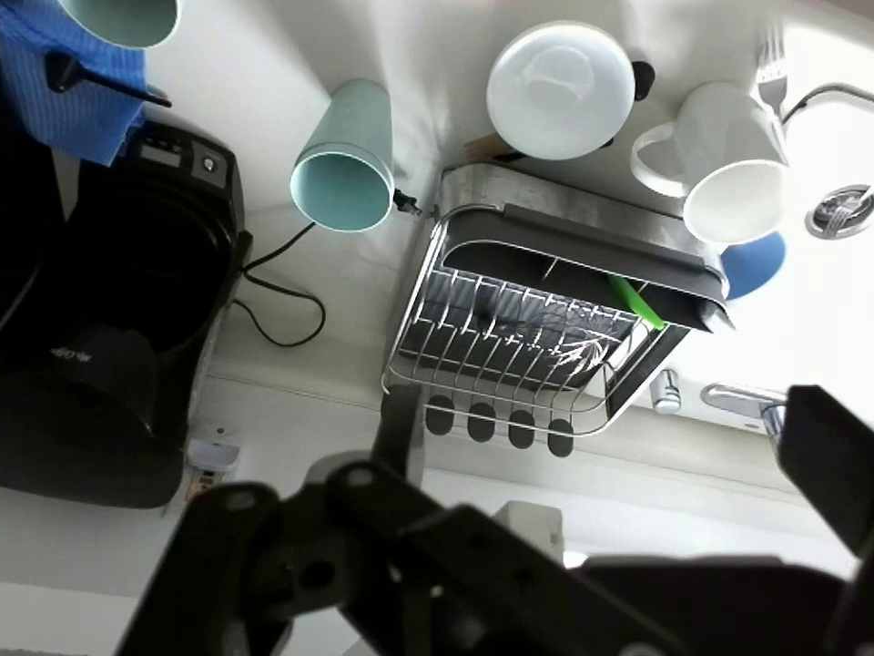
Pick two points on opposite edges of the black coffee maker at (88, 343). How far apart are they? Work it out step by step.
True size: about 38.3 cm
Opposite edges: (44, 494), (153, 123)
Size in the image = sqrt((153 - 44)^2 + (494 - 123)^2) = 387 px
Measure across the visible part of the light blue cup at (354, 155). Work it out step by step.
True size: about 7.7 cm
Opposite edges: (299, 155), (391, 155)
Size in the image = 391 - 299 = 92 px
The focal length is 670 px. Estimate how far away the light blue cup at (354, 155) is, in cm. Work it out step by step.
Depth = focal length * true size / size in the image = 670 * 7.7 / 92 = 56.1 cm
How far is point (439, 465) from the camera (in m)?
0.920
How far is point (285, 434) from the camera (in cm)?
87.9
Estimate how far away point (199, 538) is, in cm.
10.0
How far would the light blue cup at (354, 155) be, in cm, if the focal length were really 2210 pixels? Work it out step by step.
Depth = focal length * true size / size in the image = 2210 * 7.7 / 92 = 185.0 cm
